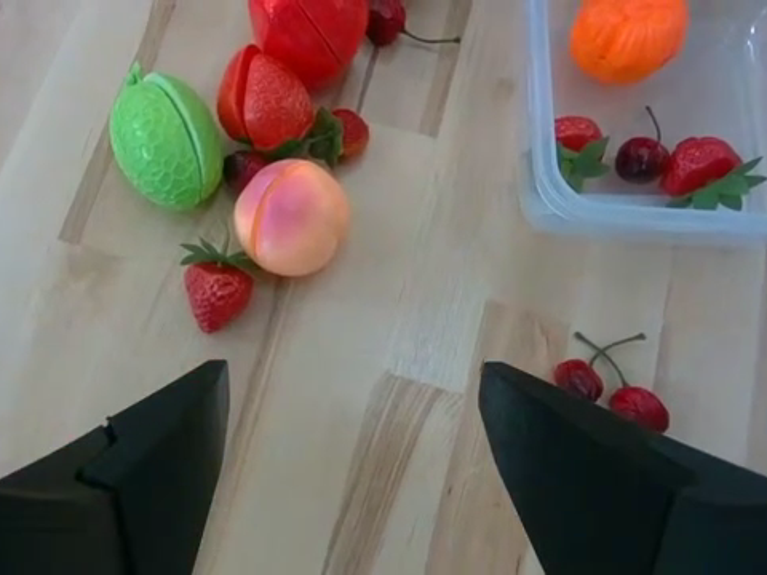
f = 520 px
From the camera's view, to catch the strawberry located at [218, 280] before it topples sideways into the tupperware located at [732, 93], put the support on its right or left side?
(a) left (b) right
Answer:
(b)
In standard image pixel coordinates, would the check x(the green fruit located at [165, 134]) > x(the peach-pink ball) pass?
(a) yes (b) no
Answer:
(b)
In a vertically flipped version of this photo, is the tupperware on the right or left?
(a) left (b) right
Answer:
(b)
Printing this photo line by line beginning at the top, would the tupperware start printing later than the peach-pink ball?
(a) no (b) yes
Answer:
(a)
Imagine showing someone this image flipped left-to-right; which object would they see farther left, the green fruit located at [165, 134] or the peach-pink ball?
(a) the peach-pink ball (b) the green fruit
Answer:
(a)
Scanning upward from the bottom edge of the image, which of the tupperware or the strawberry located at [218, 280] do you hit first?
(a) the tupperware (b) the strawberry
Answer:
(b)
